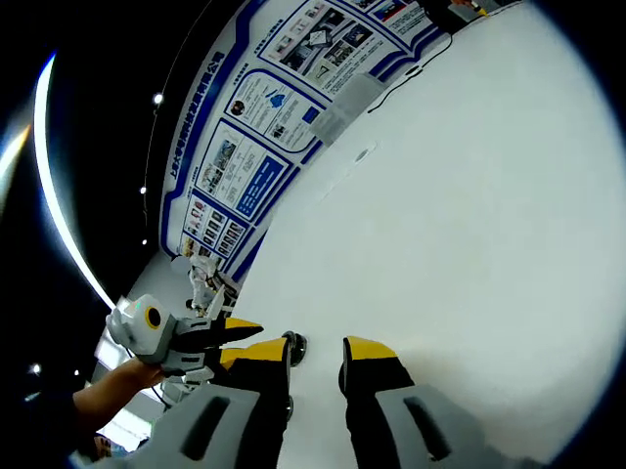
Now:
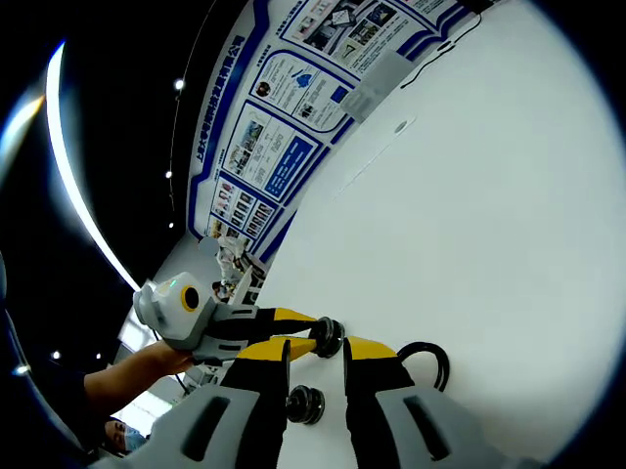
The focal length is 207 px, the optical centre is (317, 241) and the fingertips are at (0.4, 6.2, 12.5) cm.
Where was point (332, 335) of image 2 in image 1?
[295, 346]
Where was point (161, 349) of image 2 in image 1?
[136, 365]
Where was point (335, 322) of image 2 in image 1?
[297, 335]
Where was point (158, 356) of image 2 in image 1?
[134, 371]
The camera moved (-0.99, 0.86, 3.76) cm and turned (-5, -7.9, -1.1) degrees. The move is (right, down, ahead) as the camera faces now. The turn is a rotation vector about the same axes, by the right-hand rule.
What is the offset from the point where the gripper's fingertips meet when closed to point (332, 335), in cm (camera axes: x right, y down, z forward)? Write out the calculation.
Same point in image 1: (295, 346)
Lens distortion: too large to triangulate
Depth ~ 18.5 cm
Right of the camera ~ 1.4 cm
Down from the camera ~ 9.0 cm
From the fingertips = (right, down, depth) - fingertips = (1.4, 9.0, 18.5) - (0.4, 6.2, 12.5) = (1.0, 2.8, 6.0) cm
Is that point where the fingertips would close? no
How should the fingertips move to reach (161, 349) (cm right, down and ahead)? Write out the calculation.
Same point in image 1: (136, 365)
Lens distortion: too large to triangulate
Depth ~ 18.7 cm
Right of the camera ~ -20.4 cm
Down from the camera ~ 14.2 cm
From the fingertips = (right, down, depth) - fingertips = (-20.4, 14.2, 18.7) - (0.4, 6.2, 12.5) = (-20.8, 8.0, 6.2) cm
Is that point where the fingertips would close? no
